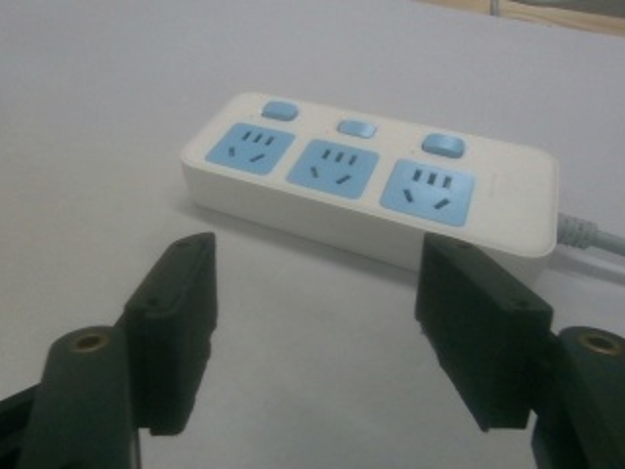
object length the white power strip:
16.4cm
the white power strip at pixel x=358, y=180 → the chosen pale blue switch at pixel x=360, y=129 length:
3.9cm
